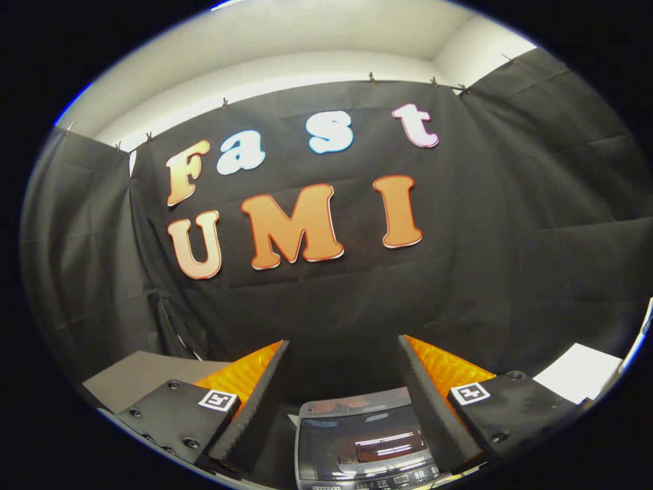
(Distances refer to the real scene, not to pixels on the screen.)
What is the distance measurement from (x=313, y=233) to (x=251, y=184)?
0.365 meters

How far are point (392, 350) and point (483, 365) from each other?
63.1cm

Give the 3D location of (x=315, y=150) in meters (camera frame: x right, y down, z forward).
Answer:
(-0.052, -0.468, 0.861)

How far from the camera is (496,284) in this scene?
2.712 feet

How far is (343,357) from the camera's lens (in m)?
0.869

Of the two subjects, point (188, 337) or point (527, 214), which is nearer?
point (527, 214)

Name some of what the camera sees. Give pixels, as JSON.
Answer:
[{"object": "washing machine", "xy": [364, 442]}]

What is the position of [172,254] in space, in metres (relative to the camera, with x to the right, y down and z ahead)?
(-0.760, 0.047, 0.878)

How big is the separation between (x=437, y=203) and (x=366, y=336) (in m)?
0.730

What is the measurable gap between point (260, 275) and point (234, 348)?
47.9 centimetres

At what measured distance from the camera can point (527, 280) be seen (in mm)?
730

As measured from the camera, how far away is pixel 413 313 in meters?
0.855

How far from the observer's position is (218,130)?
2.863ft

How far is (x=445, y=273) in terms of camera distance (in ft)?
2.784

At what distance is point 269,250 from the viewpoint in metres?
0.856

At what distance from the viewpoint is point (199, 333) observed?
3.007ft
